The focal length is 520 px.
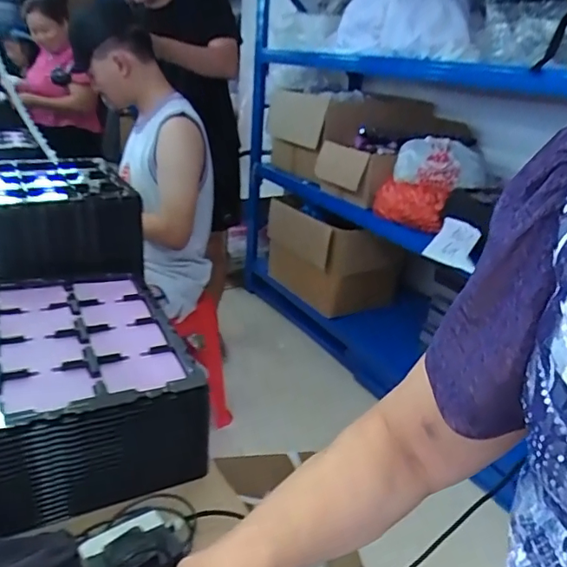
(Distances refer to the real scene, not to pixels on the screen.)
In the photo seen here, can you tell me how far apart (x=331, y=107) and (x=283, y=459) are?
1368 millimetres

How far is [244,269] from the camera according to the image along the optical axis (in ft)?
9.219

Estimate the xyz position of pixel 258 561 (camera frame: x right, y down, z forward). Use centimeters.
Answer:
(-1.7, 18.7, 35.3)

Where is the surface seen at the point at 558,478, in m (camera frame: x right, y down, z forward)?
(0.128, 0.090, 0.243)

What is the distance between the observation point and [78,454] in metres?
0.568

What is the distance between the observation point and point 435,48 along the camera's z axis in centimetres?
149.6

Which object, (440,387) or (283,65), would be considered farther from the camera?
(283,65)

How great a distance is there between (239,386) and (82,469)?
134.4 centimetres

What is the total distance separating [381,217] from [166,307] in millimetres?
753

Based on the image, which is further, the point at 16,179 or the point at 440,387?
the point at 16,179

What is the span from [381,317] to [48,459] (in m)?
1.583

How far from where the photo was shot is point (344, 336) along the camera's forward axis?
2.069m

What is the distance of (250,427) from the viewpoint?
1.845 metres

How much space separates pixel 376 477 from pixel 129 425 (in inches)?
11.80

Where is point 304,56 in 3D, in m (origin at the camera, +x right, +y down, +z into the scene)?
(0.086, -0.917, 2.119)

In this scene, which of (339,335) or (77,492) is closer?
(77,492)

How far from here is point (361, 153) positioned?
1813mm

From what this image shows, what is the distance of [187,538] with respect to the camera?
21.88 inches

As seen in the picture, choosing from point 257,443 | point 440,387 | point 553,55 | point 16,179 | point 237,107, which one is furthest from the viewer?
point 237,107

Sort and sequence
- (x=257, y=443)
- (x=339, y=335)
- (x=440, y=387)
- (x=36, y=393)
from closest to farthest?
(x=440, y=387) → (x=36, y=393) → (x=257, y=443) → (x=339, y=335)

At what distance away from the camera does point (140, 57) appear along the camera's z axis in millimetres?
1352

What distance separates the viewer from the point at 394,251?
191.7 cm

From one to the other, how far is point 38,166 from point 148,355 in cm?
65.9
